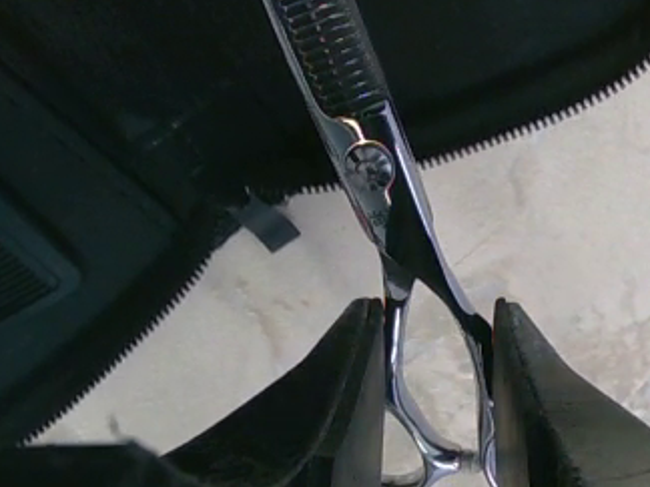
### how much behind point (245, 429) is point (606, 81)
Use centimeters. A rough figure will do.
By about 6 cm.

### Which has the lower depth value, point (600, 87) or point (259, 145)?
Point (600, 87) is closest.

### Report the depth value at point (506, 377). Use centimeters. A rough figure will do.
Somewhere near 11 cm.

### Point (606, 81) and point (506, 377): distance? Use centimeters. A rough figure will do.
I get 7 cm.

### Could you estimate how far point (510, 197) is from the camera? Use centimeters. A rough figure will do.
About 22 cm.

### What's the depth to point (614, 119)? Use centimeters. A rough figure will do.
Roughly 22 cm.

### how far is point (510, 197) from point (600, 87) in real life
Use centimeters. A rough figure will do.
Somewhere around 8 cm.

### What is the true 3D distance from point (259, 145) to point (614, 119)? Use centimeters. A rough figure will do.
It's about 11 cm.

